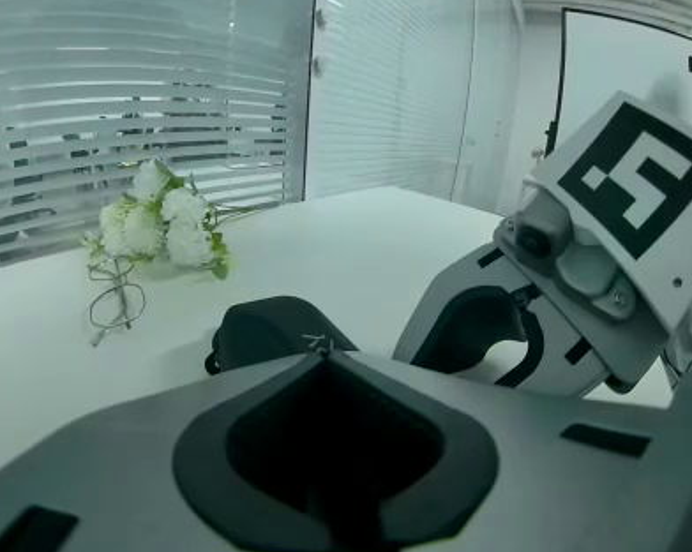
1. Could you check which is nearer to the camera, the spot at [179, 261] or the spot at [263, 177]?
the spot at [179, 261]
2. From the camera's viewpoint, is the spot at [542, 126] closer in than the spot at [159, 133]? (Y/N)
N
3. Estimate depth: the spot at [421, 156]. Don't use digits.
nine hundred forty-one millimetres
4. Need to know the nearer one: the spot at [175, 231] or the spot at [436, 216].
the spot at [175, 231]
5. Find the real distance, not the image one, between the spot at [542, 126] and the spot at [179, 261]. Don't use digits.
three thousand nine hundred ninety-nine millimetres
